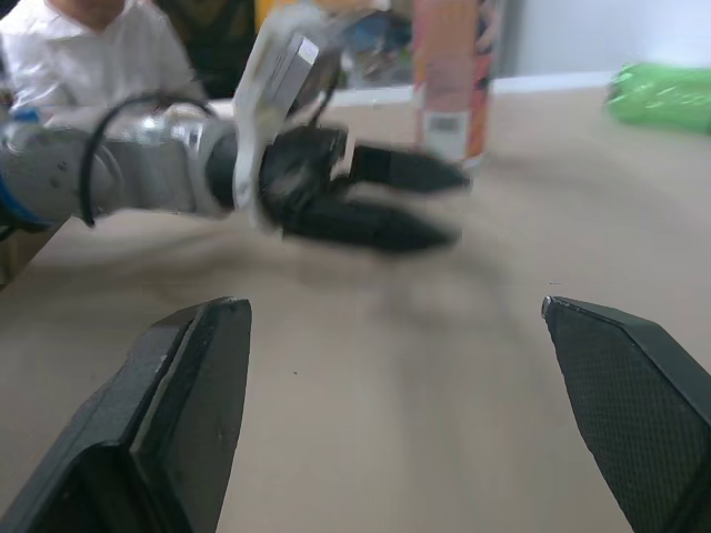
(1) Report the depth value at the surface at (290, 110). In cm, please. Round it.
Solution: The range from the camera to the surface at (290, 110) is 22 cm.
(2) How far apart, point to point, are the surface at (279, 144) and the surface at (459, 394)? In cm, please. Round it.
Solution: Measured point to point, the surface at (279, 144) and the surface at (459, 394) are 15 cm apart.
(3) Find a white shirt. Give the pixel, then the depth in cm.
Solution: (94, 57), 92 cm
